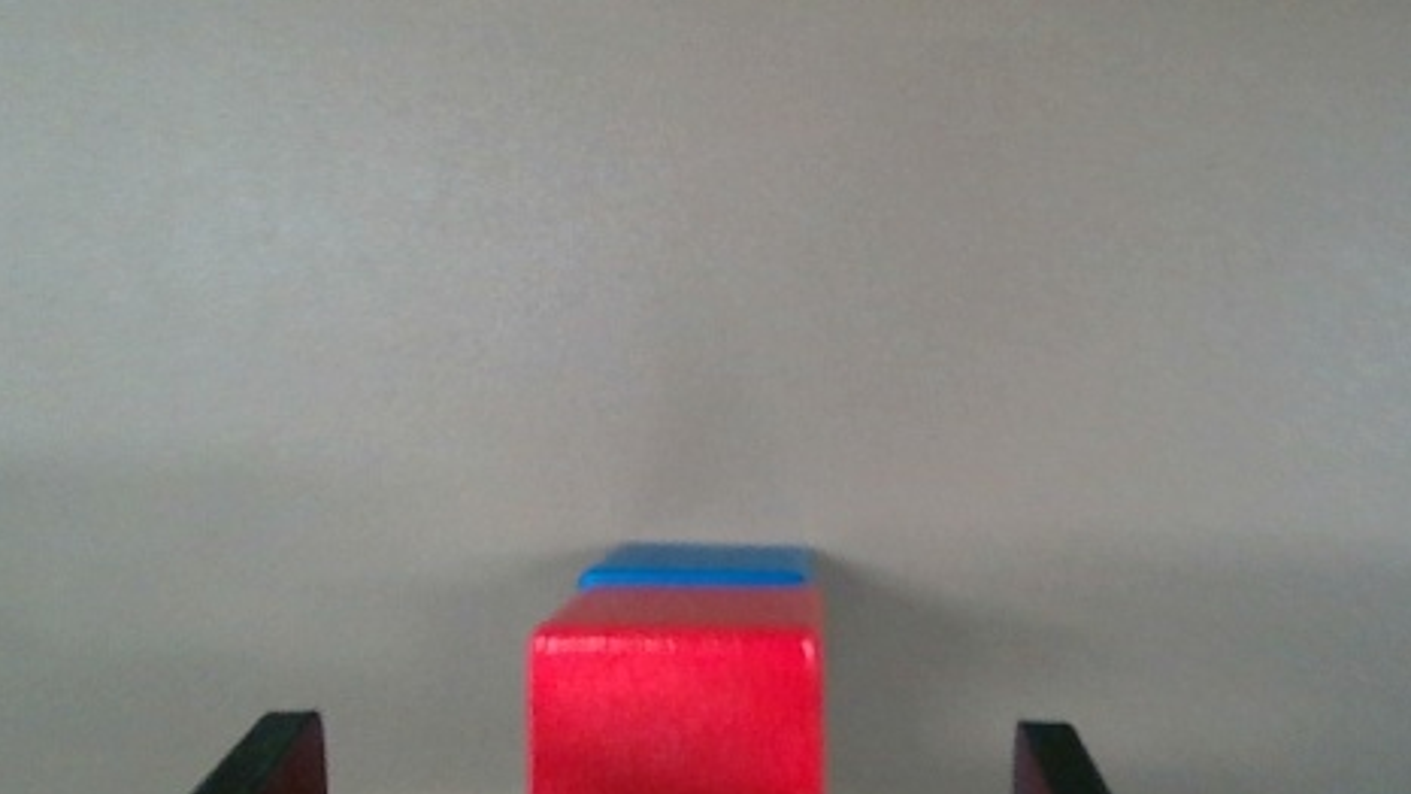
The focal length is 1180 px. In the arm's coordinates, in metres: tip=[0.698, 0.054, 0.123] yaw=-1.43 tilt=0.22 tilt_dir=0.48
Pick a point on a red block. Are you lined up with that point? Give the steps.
Red block: at (673, 698)
Where the gripper would land: (705, 702)
Offset right in the picture ~ -0.006 m
Offset up in the picture ~ 0.001 m
Picture right, in the arm's axes = (cos(yaw), sin(yaw)) = (cos(-1.43), sin(-1.43)) = (0.140, -0.990)
Picture up, in the arm's axes = (-sin(yaw), cos(yaw)) = (0.990, 0.140)
Move = offset right * picture right + offset up * picture up = -0.006 * (0.140, -0.990) + 0.001 * (0.990, 0.140) = (0.000, 0.006) m
Goal = tip + move = (0.698, 0.054) + (0.000, 0.006) = (0.698, 0.060) m
Length of the move = sqrt(0.000**2 + 0.006**2) = 0.006 m
Lined up (within 0.02 m)? 0.006 < 0.02, so yes
